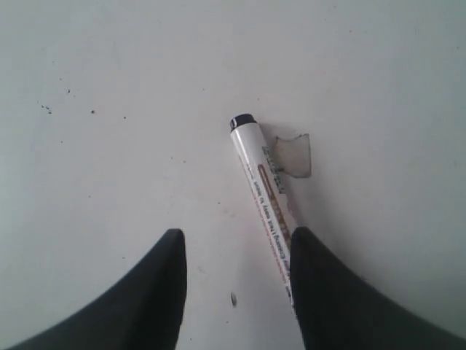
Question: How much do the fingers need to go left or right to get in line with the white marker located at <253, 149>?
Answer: right by 0.8 centimeters

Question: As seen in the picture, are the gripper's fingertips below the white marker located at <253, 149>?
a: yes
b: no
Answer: a

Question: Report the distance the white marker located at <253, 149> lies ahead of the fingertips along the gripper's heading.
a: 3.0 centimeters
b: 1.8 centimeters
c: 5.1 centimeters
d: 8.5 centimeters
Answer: c

